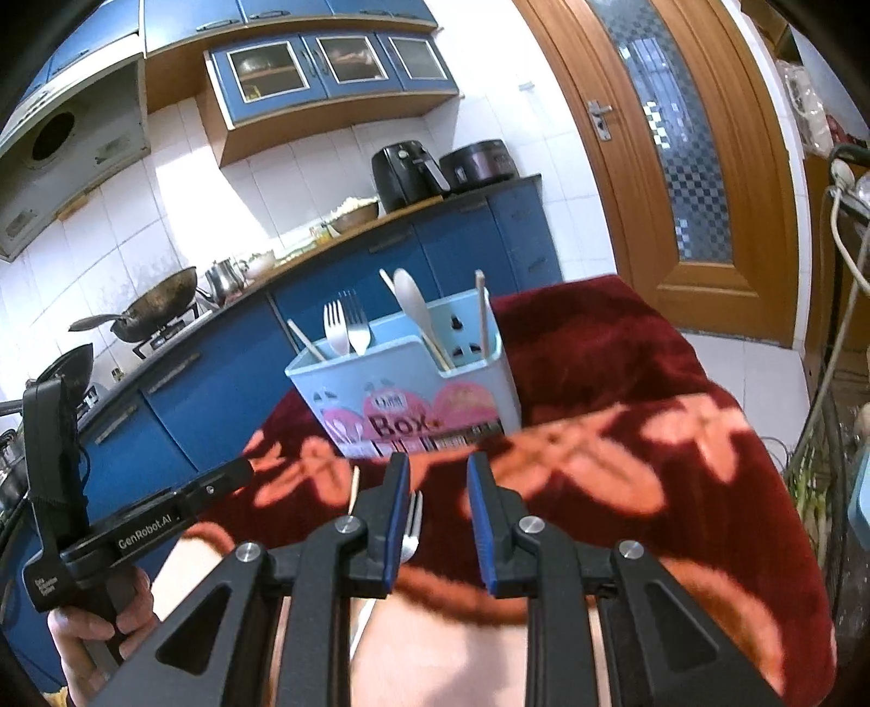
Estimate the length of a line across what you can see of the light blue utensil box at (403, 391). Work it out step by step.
Real size ≈ 12.6 cm
Edges: (382, 318), (421, 451)
Size in pixels = √((421 − 382)² + (451 − 318)²) = 139 px
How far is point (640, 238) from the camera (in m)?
1.109
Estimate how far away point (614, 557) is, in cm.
6.4
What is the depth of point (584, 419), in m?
0.239
